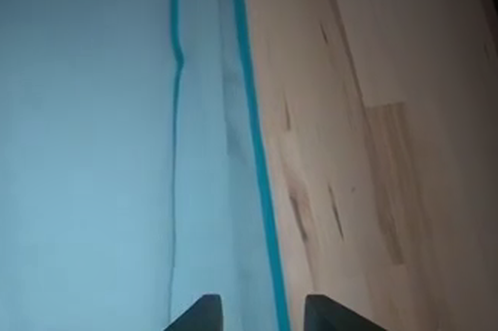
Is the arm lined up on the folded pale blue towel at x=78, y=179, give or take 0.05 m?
no

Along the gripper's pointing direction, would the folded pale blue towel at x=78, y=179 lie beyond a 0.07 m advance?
yes

